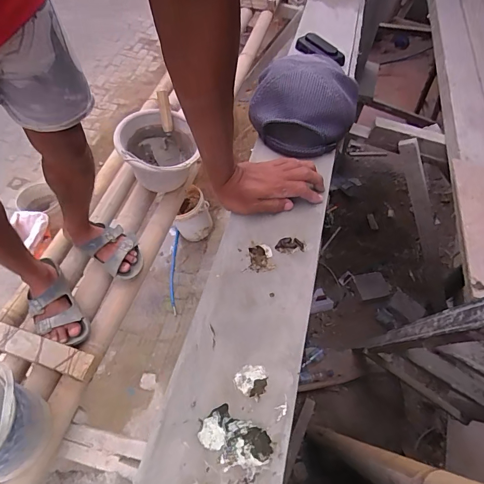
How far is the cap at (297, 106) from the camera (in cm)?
59.8
